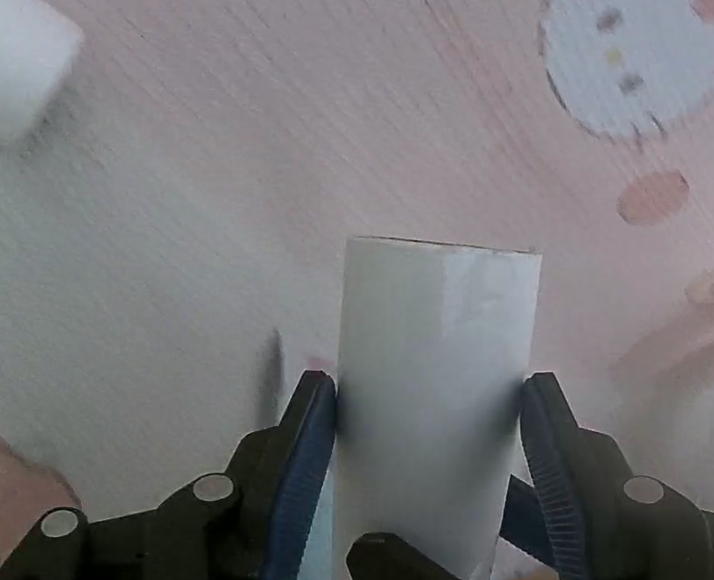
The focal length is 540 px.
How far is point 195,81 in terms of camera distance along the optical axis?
0.658 ft

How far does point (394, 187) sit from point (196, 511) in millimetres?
243

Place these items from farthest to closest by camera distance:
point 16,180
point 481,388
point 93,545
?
point 16,180
point 481,388
point 93,545

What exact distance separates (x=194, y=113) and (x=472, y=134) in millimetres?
164

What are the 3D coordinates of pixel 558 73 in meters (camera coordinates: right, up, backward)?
(0.115, 0.127, -0.282)

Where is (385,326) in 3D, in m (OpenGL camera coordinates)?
(0.006, -0.007, -0.109)

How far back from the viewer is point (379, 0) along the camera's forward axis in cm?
22.7

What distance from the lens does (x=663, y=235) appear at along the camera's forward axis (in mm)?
426

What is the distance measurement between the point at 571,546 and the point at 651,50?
315 mm

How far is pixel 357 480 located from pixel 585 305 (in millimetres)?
422

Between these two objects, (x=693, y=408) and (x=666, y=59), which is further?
(x=693, y=408)

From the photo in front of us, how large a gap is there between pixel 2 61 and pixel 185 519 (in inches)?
5.34

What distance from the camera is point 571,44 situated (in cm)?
26.8

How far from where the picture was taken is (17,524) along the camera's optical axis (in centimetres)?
12.6

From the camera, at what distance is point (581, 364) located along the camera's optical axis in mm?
536

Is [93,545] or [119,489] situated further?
[119,489]

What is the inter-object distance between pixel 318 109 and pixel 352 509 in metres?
0.189

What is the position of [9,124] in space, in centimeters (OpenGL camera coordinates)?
(-10.8, 4.7, -13.4)

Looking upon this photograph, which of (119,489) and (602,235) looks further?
(602,235)

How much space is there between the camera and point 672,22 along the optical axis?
262mm

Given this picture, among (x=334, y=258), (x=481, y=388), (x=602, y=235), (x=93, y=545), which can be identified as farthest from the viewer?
(x=602, y=235)

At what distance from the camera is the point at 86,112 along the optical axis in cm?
16.3

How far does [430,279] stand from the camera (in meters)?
0.104
